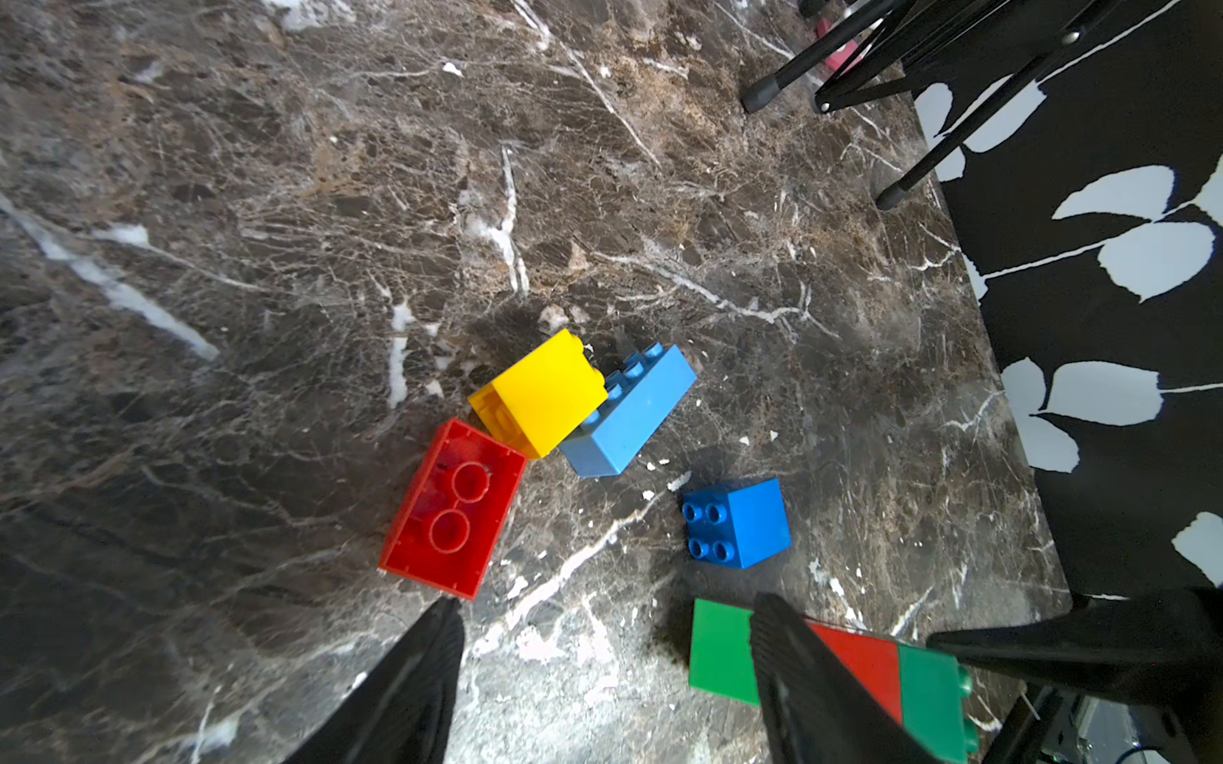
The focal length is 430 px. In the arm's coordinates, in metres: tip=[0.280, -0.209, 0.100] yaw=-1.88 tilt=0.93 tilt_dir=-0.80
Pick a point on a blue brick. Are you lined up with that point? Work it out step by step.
Blue brick: at (647, 388)
Spot straight below the gripper: (479, 574)
Error right in the picture: about 0.057 m
Error up in the picture: about 0.069 m
Picture right, in the arm's axes = (cos(yaw), sin(yaw)) = (cos(-1.88), sin(-1.88)) = (-0.304, -0.953)
Picture up, in the arm's axes = (-sin(yaw), cos(yaw)) = (0.953, -0.304)
Move = error right * picture right + error up * picture up = 0.057 * (-0.304, -0.953) + 0.069 * (0.953, -0.304) = (0.048, -0.075) m
Target = tip + move = (0.280, -0.209) + (0.048, -0.075) = (0.328, -0.284) m
Length of the move = sqrt(0.048^2 + (-0.075)^2) = 0.089 m
Lined up (within 0.02 m)? 0.089 >= 0.02, so no
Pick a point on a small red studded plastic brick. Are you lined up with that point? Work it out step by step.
Small red studded plastic brick: at (443, 534)
Spot straight below the gripper: (479, 574)
Error right in the picture: about -0.020 m
Error up in the picture: about 0.014 m
Picture right, in the arm's axes = (cos(yaw), sin(yaw)) = (cos(-1.88), sin(-1.88)) = (-0.304, -0.953)
Picture up, in the arm's axes = (-sin(yaw), cos(yaw)) = (0.953, -0.304)
Move = error right * picture right + error up * picture up = -0.020 * (-0.304, -0.953) + 0.014 * (0.953, -0.304) = (0.019, 0.015) m
Target = tip + move = (0.280, -0.209) + (0.019, 0.015) = (0.299, -0.194) m
Length of the move = sqrt(0.019^2 + 0.015^2) = 0.024 m
Lined up (within 0.02 m)? 0.024 >= 0.02, so no
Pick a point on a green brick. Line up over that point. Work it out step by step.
Green brick: at (720, 670)
Spot straight below the gripper: (479, 574)
Error right in the picture: about 0.094 m
Error up in the picture: about -0.037 m
Picture right, in the arm's axes = (cos(yaw), sin(yaw)) = (cos(-1.88), sin(-1.88)) = (-0.304, -0.953)
Picture up, in the arm's axes = (-sin(yaw), cos(yaw)) = (0.953, -0.304)
Move = error right * picture right + error up * picture up = 0.094 * (-0.304, -0.953) + (-0.037) * (0.953, -0.304) = (-0.064, -0.078) m
Target = tip + move = (0.280, -0.209) + (-0.064, -0.078) = (0.216, -0.287) m
Length of the move = sqrt((-0.064)^2 + (-0.078)^2) = 0.101 m
Lined up before moving (within 0.02 m)? 0.101 >= 0.02, so no
